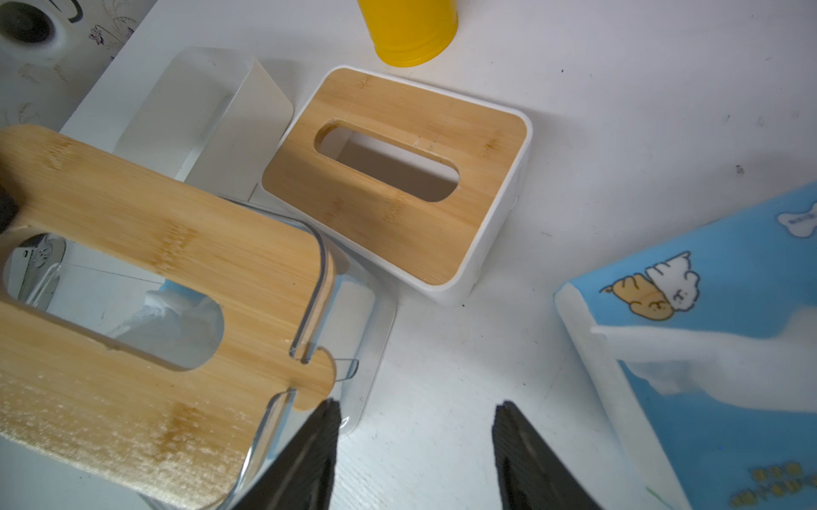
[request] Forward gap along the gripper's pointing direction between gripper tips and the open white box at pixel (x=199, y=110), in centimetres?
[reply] Still 31.7cm.
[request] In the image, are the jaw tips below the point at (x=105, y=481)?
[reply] No.
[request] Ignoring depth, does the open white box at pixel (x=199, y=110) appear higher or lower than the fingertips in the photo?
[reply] In the photo, the open white box at pixel (x=199, y=110) appears higher than the fingertips.
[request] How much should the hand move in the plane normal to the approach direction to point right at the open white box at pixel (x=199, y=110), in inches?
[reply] Shift 10.2in left and 3.1in up.
